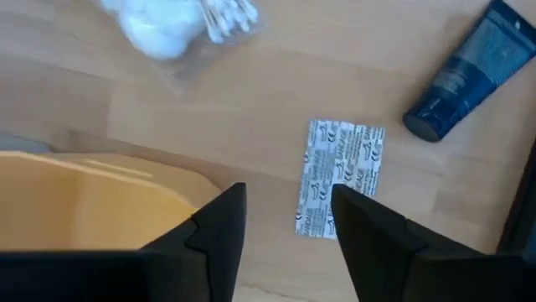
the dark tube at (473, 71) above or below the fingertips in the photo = above
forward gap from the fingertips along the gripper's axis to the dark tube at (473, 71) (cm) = 8
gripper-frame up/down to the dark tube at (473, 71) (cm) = 4 up
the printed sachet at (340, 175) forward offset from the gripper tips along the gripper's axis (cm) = 9
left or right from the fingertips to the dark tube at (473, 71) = right
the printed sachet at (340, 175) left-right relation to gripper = right
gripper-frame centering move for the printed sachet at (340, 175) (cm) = 4 right and 3 down
